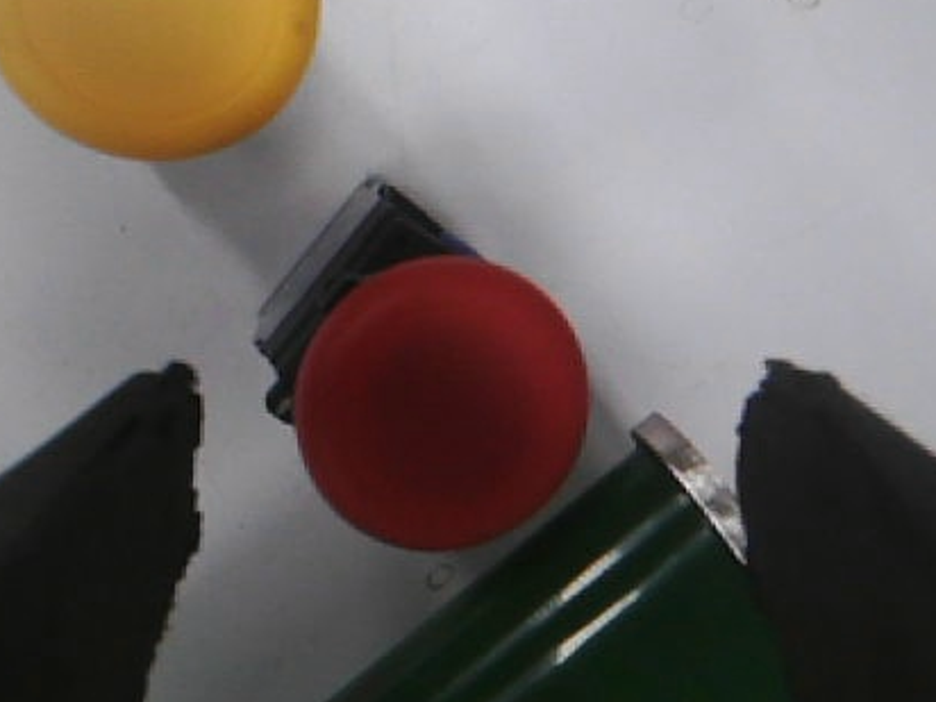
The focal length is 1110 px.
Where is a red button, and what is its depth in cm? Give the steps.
Pixel: (444, 375)
Opposite edges: (336, 509), (547, 299)
Size in the image = √((547 − 336)² + (509 − 299)²) = 298 px
True size ≈ 3.8 cm
Distance from the camera = focal length × true size ÷ size in the image = 1110 × 3.8 ÷ 298 = 14.2 cm
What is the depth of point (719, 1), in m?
0.229
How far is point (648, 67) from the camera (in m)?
0.226
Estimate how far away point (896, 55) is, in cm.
23.9
